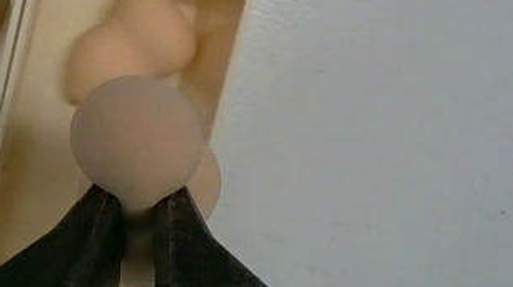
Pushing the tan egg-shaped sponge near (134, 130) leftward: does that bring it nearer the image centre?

no

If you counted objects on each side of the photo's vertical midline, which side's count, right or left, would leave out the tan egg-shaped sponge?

right

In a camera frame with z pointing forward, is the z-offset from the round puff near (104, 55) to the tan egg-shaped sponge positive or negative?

negative

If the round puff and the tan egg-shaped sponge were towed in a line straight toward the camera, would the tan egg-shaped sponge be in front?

yes

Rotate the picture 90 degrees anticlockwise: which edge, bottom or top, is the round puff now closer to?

bottom

